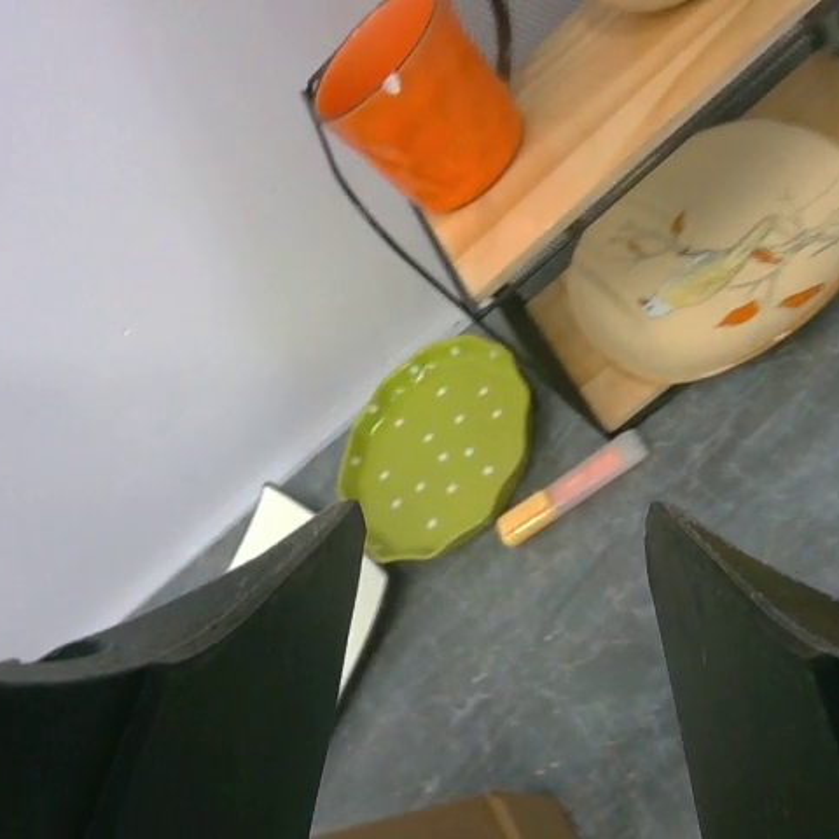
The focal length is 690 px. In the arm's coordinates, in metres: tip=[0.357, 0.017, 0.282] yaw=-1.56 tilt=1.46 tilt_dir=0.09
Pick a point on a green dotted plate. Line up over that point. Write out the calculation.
Green dotted plate: pixel (436, 455)
Going straight down, the gripper lands at: (819, 703)
Error right in the image ≈ -0.245 m
Error up in the image ≈ 0.213 m
Image right, in the arm's axes = (cos(yaw), sin(yaw)) = (cos(-1.56), sin(-1.56)) = (0.011, -1.000)
Image up, in the arm's axes = (-sin(yaw), cos(yaw)) = (1.000, 0.011)
Move = error right × image right + error up × image up = -0.245 × (0.011, -1.000) + 0.213 × (1.000, 0.011) = (0.210, 0.247) m
Target = tip + move = (0.357, 0.017) + (0.210, 0.247) = (0.567, 0.264) m
Length of the move = √(0.210² + 0.247²) = 0.324 m
Lined up already (within 0.02 m)? 0.324 ≥ 0.02, so no
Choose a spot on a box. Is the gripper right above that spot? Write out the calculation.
Box: pixel (493, 813)
Going straight down, the gripper lands at: (819, 703)
Error right in the image ≈ -0.150 m
Error up in the image ≈ -0.045 m
Image right, in the arm's axes = (cos(yaw), sin(yaw)) = (cos(-1.56), sin(-1.56)) = (0.011, -1.000)
Image up, in the arm's axes = (-sin(yaw), cos(yaw)) = (1.000, 0.011)
Move = error right × image right + error up × image up = -0.150 × (0.011, -1.000) + (-0.045) × (1.000, 0.011) = (-0.047, 0.150) m
Target = tip + move = (0.357, 0.017) + (-0.047, 0.150) = (0.310, 0.167) m
Length of the move = √((-0.047)² + 0.150²) = 0.157 m
Lined up (within 0.02 m)? 0.157 ≥ 0.02, so no
